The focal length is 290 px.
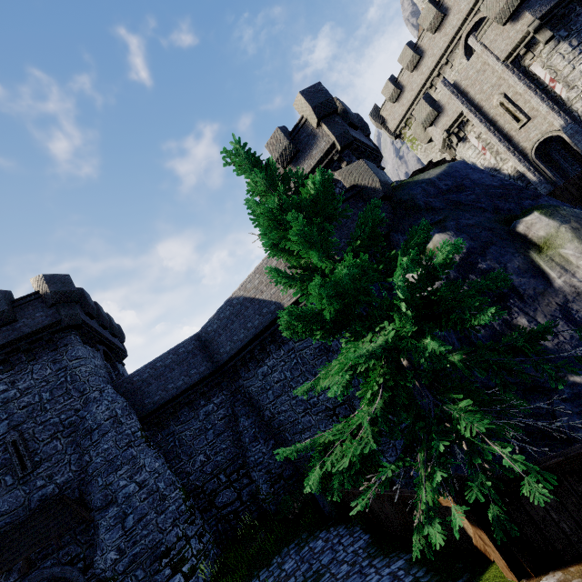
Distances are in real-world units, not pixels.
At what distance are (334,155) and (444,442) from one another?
47.9 feet

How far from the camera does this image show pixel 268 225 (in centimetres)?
692

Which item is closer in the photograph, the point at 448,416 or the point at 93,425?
the point at 448,416

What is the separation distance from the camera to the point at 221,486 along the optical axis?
53.8ft

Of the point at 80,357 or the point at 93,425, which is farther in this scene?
the point at 80,357

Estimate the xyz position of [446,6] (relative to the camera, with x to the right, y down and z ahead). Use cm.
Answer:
(1215, -2228, 2281)

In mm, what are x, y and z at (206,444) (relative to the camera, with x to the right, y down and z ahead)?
(-4896, 8919, 16938)

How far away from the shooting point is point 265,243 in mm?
7102

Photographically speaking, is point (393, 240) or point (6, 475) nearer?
point (393, 240)

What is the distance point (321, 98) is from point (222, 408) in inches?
710

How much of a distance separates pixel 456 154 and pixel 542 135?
22.5 ft

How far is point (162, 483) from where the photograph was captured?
13906mm

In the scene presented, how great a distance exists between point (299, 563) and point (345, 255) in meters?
10.9

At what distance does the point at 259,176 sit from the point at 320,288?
4.05m

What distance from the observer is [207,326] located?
1738 centimetres

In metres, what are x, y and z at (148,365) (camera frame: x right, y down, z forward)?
(-8.58, 4.47, 17.55)

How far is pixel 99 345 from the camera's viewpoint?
19969 millimetres

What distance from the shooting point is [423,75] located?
26312 millimetres

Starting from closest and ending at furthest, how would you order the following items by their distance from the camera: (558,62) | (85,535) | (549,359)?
(549,359)
(85,535)
(558,62)

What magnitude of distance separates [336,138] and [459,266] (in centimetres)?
947

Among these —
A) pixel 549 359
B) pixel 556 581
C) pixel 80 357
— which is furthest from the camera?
pixel 80 357

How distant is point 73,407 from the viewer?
14.6 m

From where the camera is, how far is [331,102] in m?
15.0
